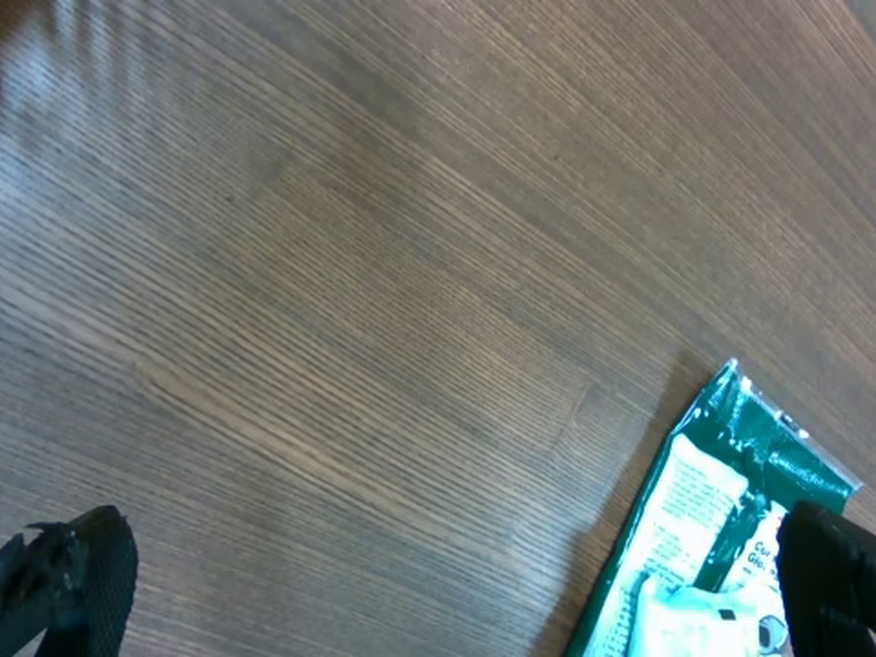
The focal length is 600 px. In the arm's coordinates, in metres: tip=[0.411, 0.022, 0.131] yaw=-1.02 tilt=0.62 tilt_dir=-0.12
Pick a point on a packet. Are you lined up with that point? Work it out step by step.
Packet: at (738, 466)
Where the gripper would land if lowered straight down: (316, 419)
Error right in the image ~ 0.215 m
Error up in the image ~ -0.034 m
Image right, in the arm's axes = (cos(yaw), sin(yaw)) = (cos(-1.02), sin(-1.02)) = (0.523, -0.852)
Image up, in the arm's axes = (-sin(yaw), cos(yaw)) = (0.852, 0.523)
Move = error right * image right + error up * image up = 0.215 * (0.523, -0.852) + (-0.034) * (0.852, 0.523) = (0.083, -0.201) m
Target = tip + move = (0.411, 0.022) + (0.083, -0.201) = (0.494, -0.179) m
Length of the move = sqrt(0.083**2 + (-0.201)**2) = 0.217 m
Lined up (within 0.02 m)? 0.217 >= 0.02, so no
